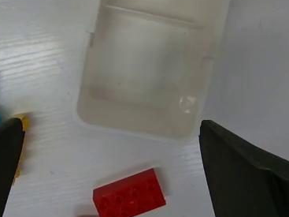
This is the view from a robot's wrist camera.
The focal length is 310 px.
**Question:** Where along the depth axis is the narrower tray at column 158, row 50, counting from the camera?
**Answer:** Roughly 11.2 in

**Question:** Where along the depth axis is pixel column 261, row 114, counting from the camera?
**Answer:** Roughly 12.4 in

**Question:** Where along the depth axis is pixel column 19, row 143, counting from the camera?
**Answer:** Roughly 5.7 in

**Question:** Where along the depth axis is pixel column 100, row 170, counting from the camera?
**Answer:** Roughly 12.0 in

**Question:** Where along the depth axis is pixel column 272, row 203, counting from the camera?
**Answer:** Roughly 3.2 in

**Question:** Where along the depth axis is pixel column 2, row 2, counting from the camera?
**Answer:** Roughly 10.2 in

